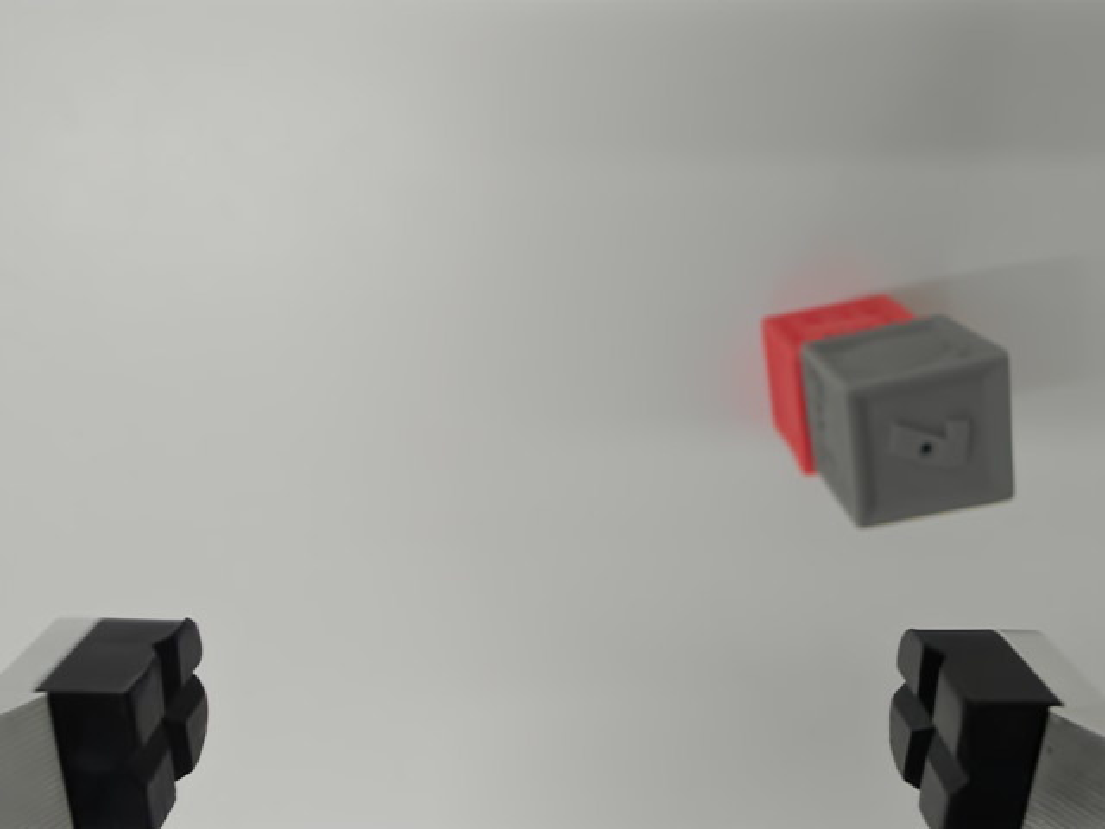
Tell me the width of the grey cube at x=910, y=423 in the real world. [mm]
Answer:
The grey cube at x=910, y=423 is roughly 72 millimetres across.
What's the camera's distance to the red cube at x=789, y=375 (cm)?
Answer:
The red cube at x=789, y=375 lies at roughly 36.0 centimetres from the camera.
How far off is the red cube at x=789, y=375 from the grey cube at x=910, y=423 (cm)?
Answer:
From the grey cube at x=910, y=423 to the red cube at x=789, y=375 it is 6.8 centimetres.
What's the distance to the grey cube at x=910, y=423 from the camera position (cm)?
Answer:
In camera coordinates, the grey cube at x=910, y=423 has a depth of 30.0 centimetres.
